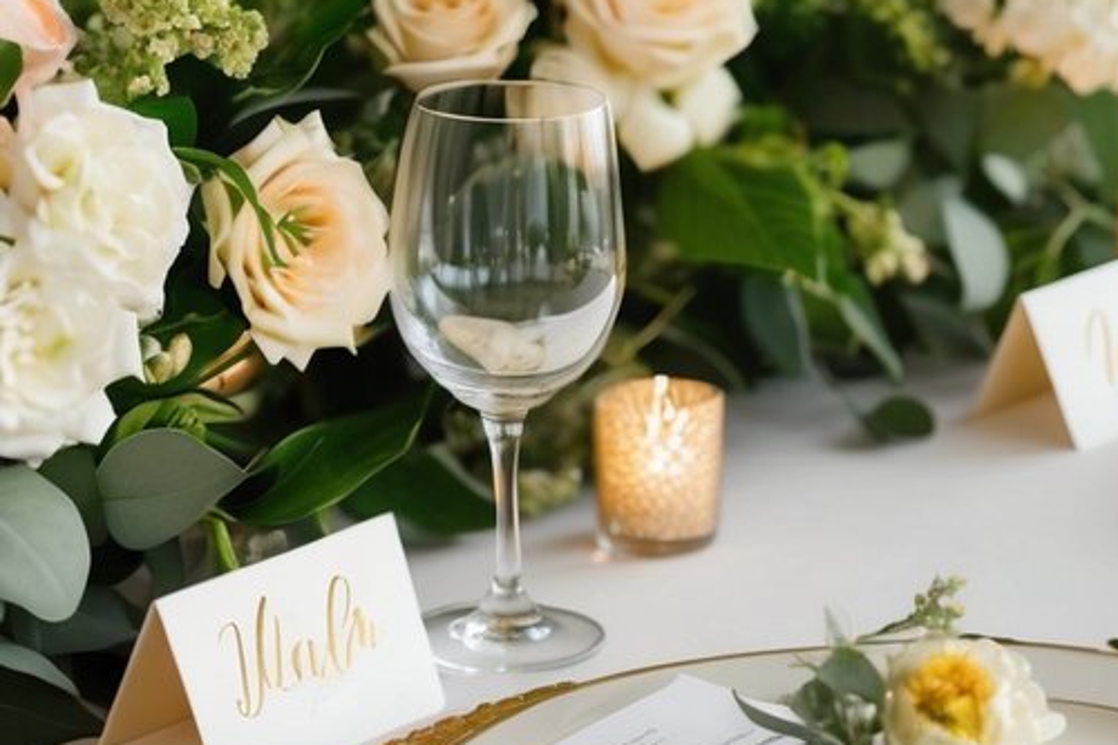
The wine glass at (506, 309) length?
Around 0.18 metres
What's the grasp width for the wine glass at (506, 309)?
Around 0.07 metres
What distance is the wine glass at (506, 309) from the camera at?
Around 1.43 metres
